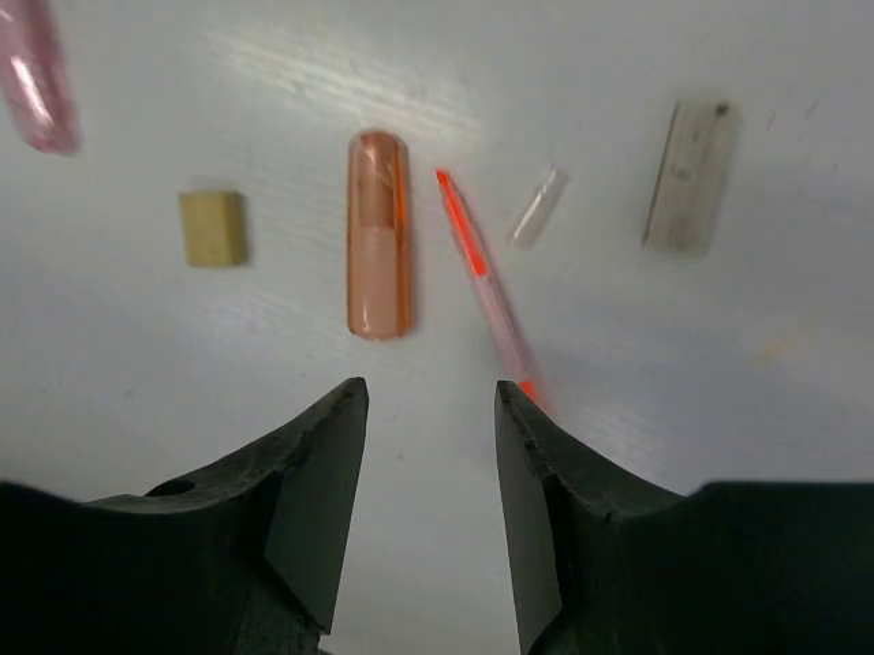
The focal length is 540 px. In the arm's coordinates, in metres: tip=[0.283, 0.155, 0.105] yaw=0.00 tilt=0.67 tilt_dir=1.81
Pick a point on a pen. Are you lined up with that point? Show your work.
Pen: pixel (489, 296)
Going straight down, the gripper lands at: (474, 324)
Error right in the picture ≈ 0.006 m
Error up in the picture ≈ 0.013 m
Picture right, in the arm's axes = (cos(yaw), sin(yaw)) = (cos(0.00), sin(0.00)) = (1.000, 0.000)
Picture up, in the arm's axes = (-sin(yaw), cos(yaw)) = (0.000, 1.000)
Move = error right × picture right + error up × picture up = 0.006 × (1.000, 0.000) + 0.013 × (0.000, 1.000) = (0.006, 0.013) m
New position = tip + move = (0.283, 0.155) + (0.006, 0.013) = (0.289, 0.168) m
Length of the move = √(0.006² + 0.013²) = 0.014 m
Lined up (within 0.02 m)? 0.014 < 0.02, so yes
